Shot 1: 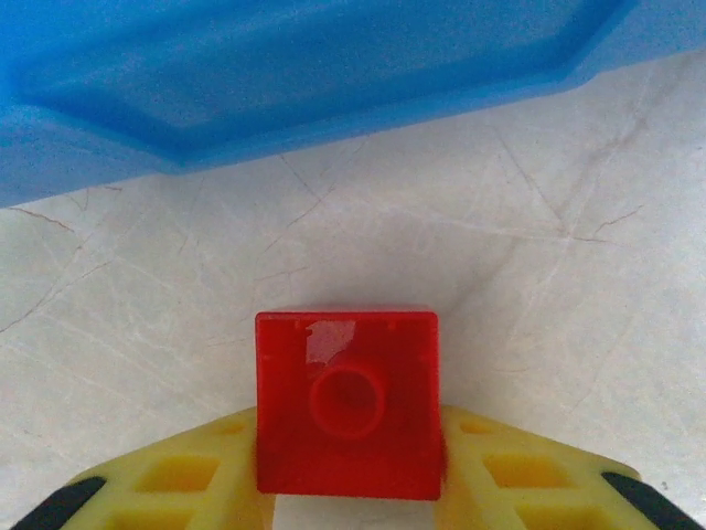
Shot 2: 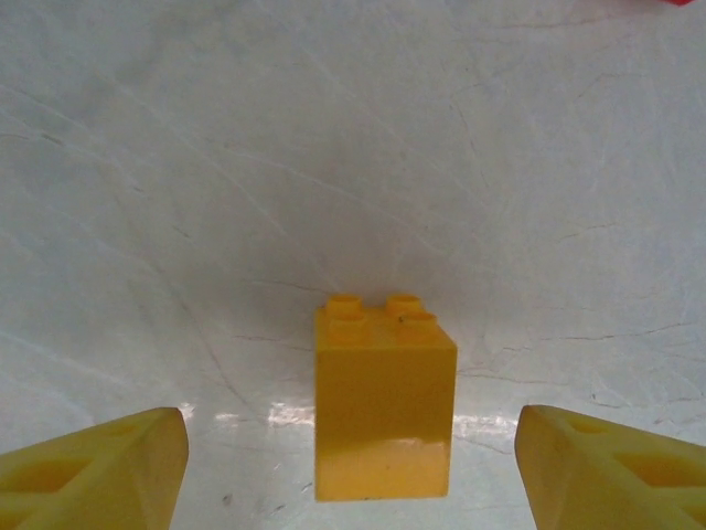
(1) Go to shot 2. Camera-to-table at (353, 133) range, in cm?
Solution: 11.5
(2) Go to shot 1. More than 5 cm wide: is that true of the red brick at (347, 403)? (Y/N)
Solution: N.
